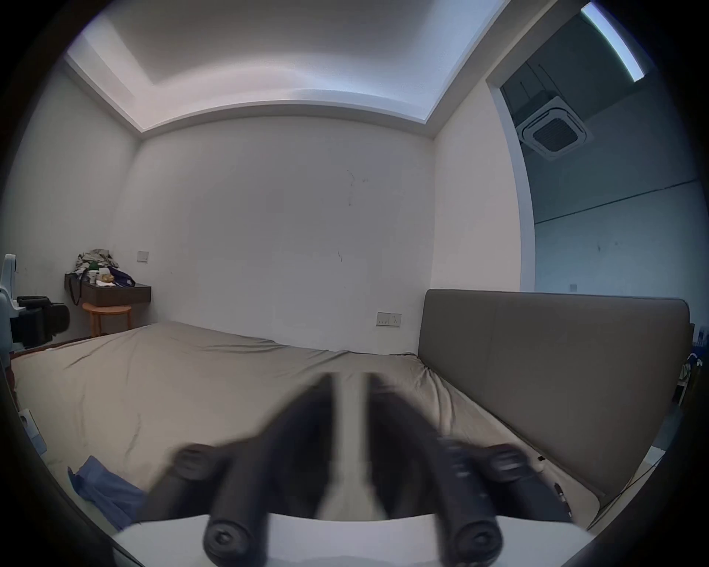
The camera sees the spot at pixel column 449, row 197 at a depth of 129.7 cm.
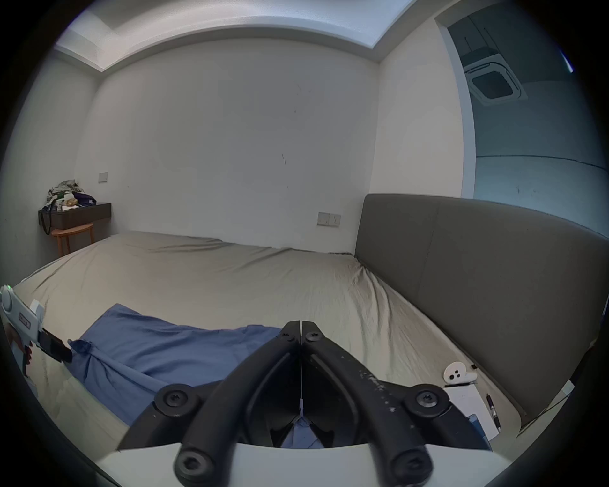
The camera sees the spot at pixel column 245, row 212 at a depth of 125.2 cm.
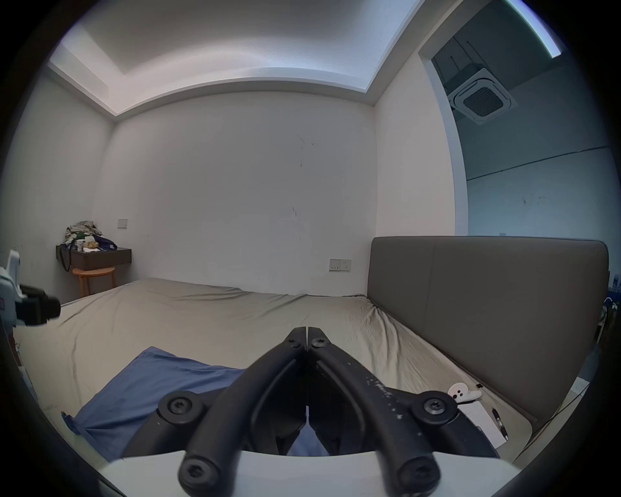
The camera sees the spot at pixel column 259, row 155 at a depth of 135.3 cm.
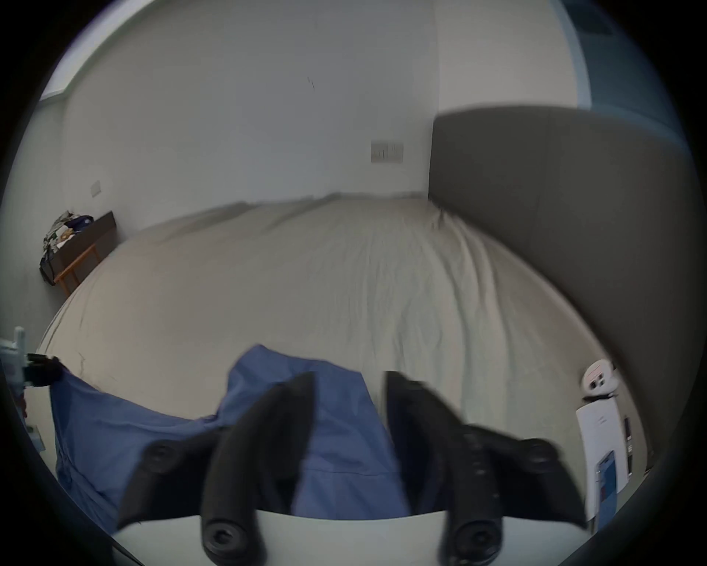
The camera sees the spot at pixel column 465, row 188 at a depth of 71.8 cm.
